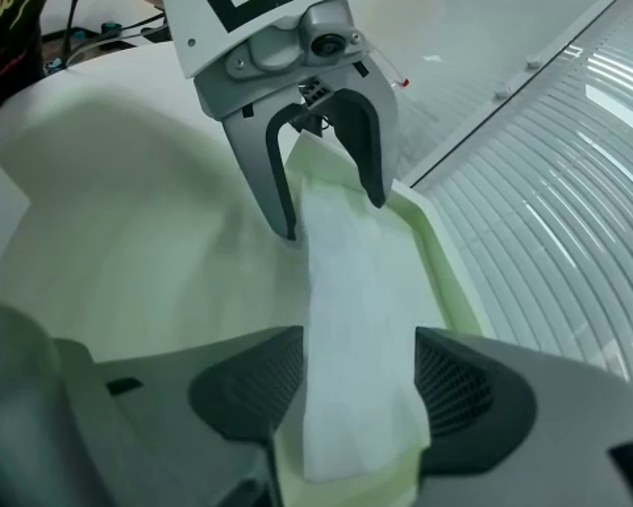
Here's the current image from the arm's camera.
### Camera distance of point (286,57) in mm?
73 millimetres.

### If you stretched a string from point (352,109) straight to the sheet at (355,306), how long would it be in mm?
153 millimetres.

### camera to point (278,170) distance pls
Answer in mm.
120 millimetres.

### Depth estimate for the sheet at (355,306), please. Answer in mm.
166 millimetres.

### Estimate the true distance between point (324,360) and point (380,237). Answer in mm.
148 millimetres.

### what is distance between point (286,57) and point (375,102)
Answer in mm.
63 millimetres.

### Is distance camera to point (380,237) smaller than 160 millimetres? Answer yes or no.
No.

